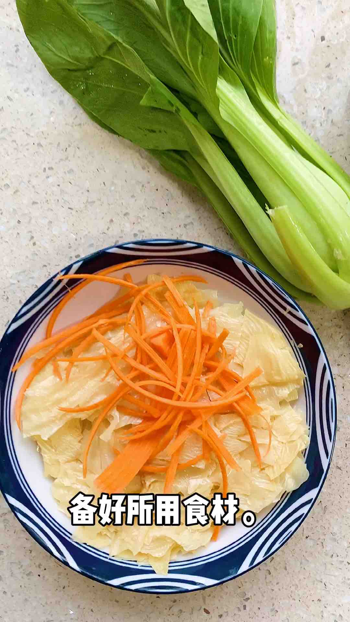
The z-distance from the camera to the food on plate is 38 cm.
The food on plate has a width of 17 cm.
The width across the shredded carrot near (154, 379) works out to 13 cm.
